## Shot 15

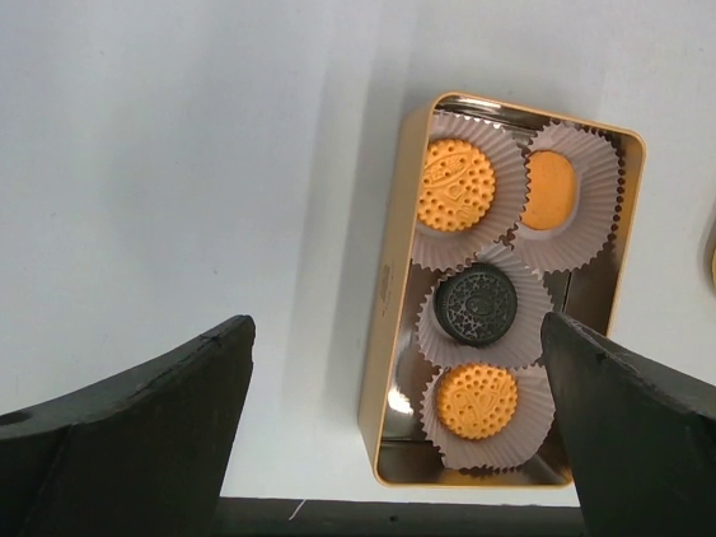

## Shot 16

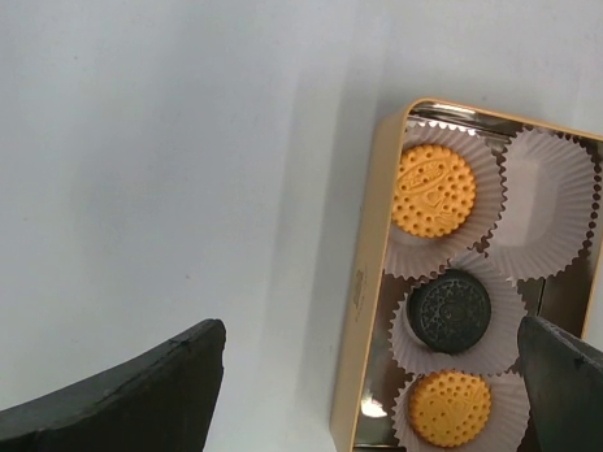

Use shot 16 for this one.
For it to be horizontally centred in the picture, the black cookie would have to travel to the left.
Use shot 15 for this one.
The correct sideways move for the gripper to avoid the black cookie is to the left.
